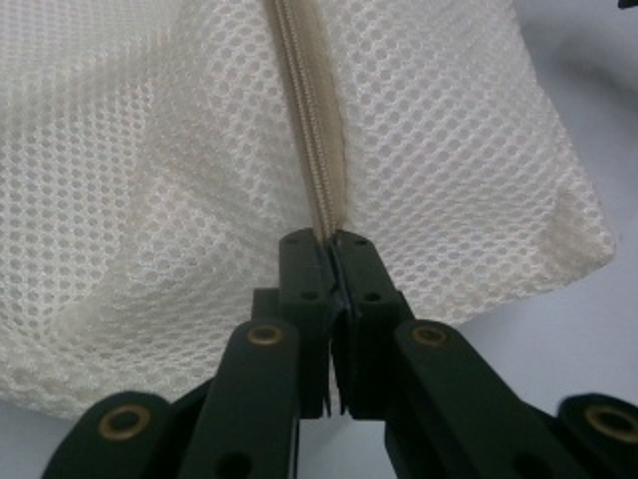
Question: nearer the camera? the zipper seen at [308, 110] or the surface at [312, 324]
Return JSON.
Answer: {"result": "surface at [312, 324]"}

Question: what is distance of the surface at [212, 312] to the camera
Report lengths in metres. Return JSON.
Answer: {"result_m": 0.118}

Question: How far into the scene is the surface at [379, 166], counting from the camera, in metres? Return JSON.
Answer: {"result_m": 0.116}

